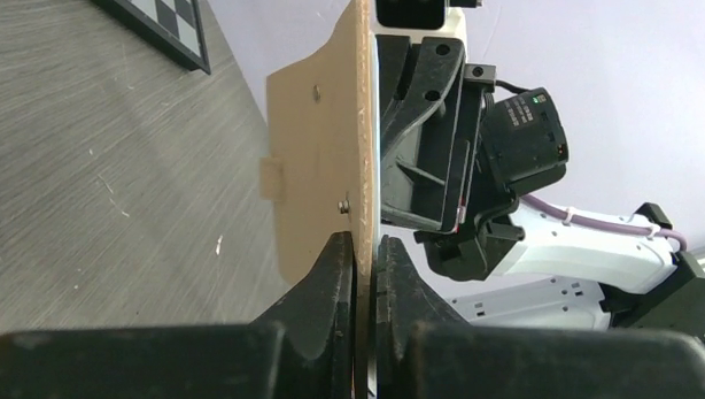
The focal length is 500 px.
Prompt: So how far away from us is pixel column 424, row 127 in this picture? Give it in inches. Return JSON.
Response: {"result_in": 10.2}

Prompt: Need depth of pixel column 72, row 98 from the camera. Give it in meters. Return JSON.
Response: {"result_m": 0.365}

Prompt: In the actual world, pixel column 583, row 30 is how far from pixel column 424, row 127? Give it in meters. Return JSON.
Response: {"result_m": 0.558}

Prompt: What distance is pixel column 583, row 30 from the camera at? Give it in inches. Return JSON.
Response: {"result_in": 27.1}

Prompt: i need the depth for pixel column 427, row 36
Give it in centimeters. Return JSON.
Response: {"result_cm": 26.1}

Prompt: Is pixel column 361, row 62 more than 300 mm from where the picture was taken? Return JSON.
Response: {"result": false}

